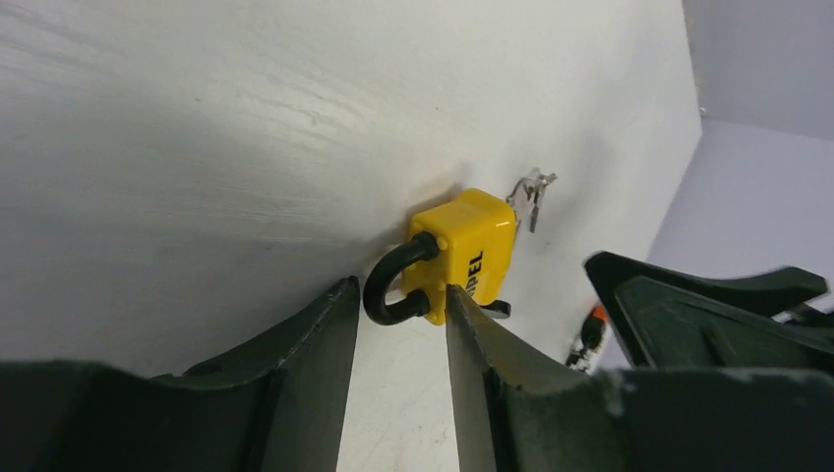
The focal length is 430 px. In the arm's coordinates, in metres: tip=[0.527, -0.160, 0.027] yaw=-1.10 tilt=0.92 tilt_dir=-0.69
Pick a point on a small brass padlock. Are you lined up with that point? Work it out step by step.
Small brass padlock: pixel (455, 253)
Going straight down, the gripper lands at: (393, 286)
Gap right in the picture ≈ 0.018 m
Gap up in the picture ≈ 0.011 m
Picture right, in the arm's axes = (cos(yaw), sin(yaw)) = (cos(-1.10), sin(-1.10)) = (0.454, -0.891)
Picture up, in the arm's axes = (-sin(yaw), cos(yaw)) = (0.891, 0.454)
Move = gap right × picture right + gap up × picture up = 0.018 × (0.454, -0.891) + 0.011 × (0.891, 0.454) = (0.018, -0.011) m
Goal = tip + move = (0.527, -0.160) + (0.018, -0.011) = (0.545, -0.171) m
Distance to move = √(0.018² + (-0.011)²) = 0.021 m
Lined up (within 0.02 m)? 0.021 ≥ 0.02, so no
